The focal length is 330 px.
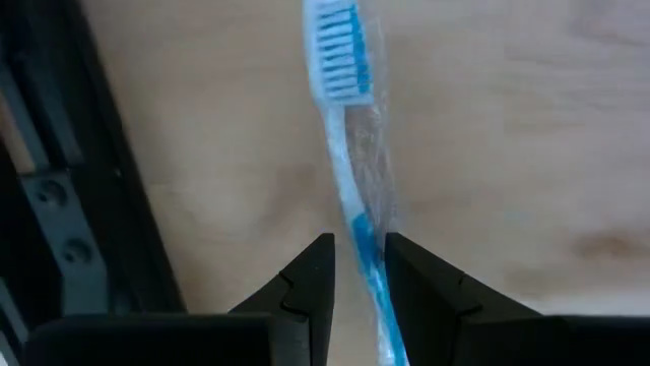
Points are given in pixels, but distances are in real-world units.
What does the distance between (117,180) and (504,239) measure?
5.74 inches

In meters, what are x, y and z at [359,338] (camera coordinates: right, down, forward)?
(0.013, 0.064, 0.139)

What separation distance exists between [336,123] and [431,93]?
3.1cm

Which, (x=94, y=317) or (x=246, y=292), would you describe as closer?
(x=94, y=317)

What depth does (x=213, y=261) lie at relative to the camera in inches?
5.61

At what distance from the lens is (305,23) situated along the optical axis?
10.4 cm

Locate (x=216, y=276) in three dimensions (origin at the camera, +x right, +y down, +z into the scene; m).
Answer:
(-0.049, 0.039, 0.145)

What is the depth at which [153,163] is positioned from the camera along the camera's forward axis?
0.435 ft

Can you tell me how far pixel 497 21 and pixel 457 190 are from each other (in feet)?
0.17

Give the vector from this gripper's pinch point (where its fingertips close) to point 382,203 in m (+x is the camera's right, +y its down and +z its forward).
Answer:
(0.009, -0.013, 0.006)

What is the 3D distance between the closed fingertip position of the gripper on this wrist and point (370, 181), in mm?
21

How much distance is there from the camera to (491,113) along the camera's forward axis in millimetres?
102

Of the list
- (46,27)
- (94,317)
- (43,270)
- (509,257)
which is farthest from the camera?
(43,270)

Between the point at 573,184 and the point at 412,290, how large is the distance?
0.07 meters

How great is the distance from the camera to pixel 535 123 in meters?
0.10

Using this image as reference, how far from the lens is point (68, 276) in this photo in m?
0.13

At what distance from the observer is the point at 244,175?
12.6 centimetres

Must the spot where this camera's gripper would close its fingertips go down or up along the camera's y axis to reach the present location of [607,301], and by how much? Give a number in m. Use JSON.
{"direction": "down", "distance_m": 0.021}

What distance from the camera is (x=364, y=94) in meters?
0.10

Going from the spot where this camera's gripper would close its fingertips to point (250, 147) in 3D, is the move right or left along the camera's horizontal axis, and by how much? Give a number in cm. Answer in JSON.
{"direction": "left", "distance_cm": 3.9}

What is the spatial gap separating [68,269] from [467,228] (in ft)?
0.50

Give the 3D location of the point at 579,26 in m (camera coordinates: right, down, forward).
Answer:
(0.070, -0.044, 0.091)

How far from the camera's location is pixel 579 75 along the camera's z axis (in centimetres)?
9.4

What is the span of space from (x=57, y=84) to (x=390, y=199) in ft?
0.39

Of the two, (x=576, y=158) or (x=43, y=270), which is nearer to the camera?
(x=576, y=158)

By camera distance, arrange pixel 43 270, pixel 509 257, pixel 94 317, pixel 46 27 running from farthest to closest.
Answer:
1. pixel 43 270
2. pixel 509 257
3. pixel 46 27
4. pixel 94 317

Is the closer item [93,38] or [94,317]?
[94,317]
